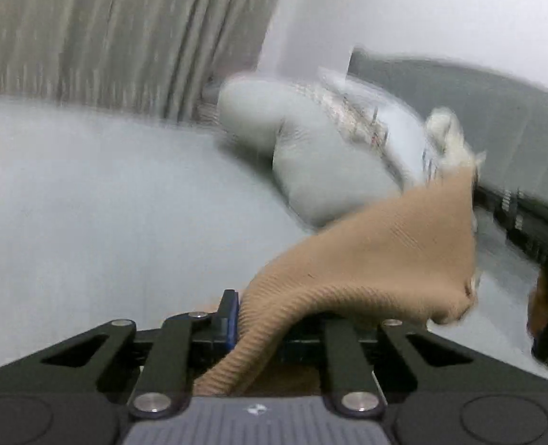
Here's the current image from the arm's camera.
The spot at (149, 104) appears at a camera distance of 87.0 inches.
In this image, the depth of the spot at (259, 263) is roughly 23.1 inches.
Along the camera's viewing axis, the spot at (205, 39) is 85.0 inches out.
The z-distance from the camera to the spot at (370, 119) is 35.3 inches.
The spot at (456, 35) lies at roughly 48.2 inches from the camera.
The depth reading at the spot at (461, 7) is 46.3 inches.
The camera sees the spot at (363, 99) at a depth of 38.0 inches.
